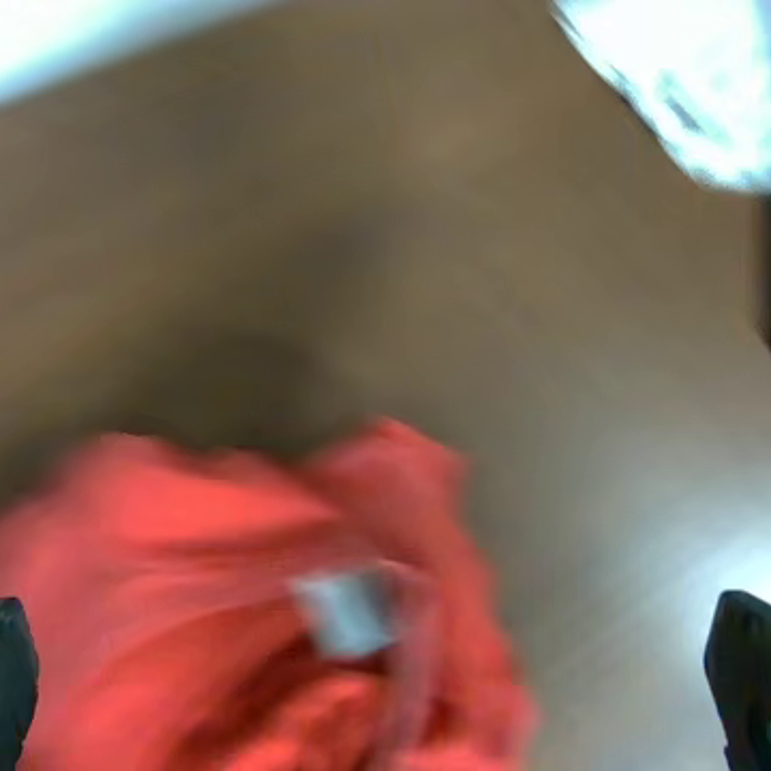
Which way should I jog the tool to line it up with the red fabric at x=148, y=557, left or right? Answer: left
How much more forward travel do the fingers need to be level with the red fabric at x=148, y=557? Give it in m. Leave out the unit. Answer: 0.138
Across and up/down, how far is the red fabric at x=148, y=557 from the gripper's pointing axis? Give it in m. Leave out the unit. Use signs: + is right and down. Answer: (-0.087, 0.103)
